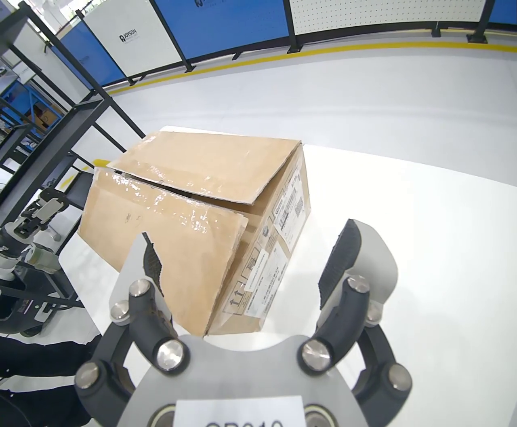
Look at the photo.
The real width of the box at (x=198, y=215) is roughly 36.0 cm.
